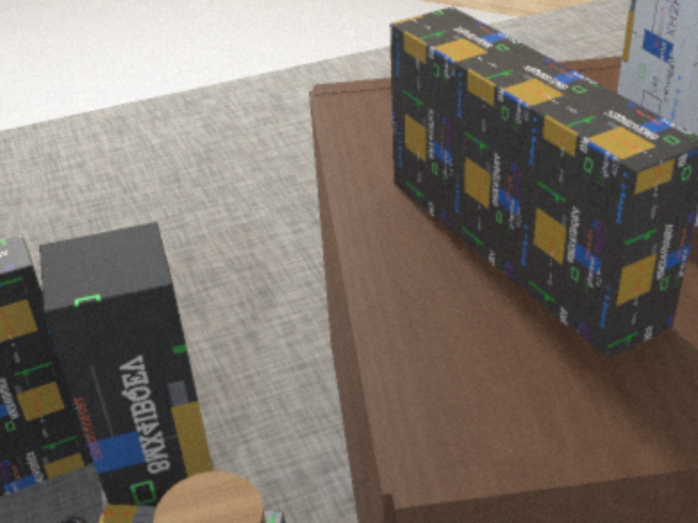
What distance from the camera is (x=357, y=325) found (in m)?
0.429

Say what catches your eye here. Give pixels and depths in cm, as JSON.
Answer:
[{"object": "box", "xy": [125, 361], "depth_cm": 53.4}]

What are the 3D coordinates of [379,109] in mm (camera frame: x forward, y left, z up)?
(604, -20, 98)

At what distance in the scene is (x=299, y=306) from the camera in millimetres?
808

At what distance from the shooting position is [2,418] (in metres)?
0.617

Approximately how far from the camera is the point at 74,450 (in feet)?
2.157

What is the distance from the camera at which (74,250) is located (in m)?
0.545

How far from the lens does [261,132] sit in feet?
3.506

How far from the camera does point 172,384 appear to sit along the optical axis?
21.80 inches

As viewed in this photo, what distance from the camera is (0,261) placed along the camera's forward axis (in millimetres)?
573
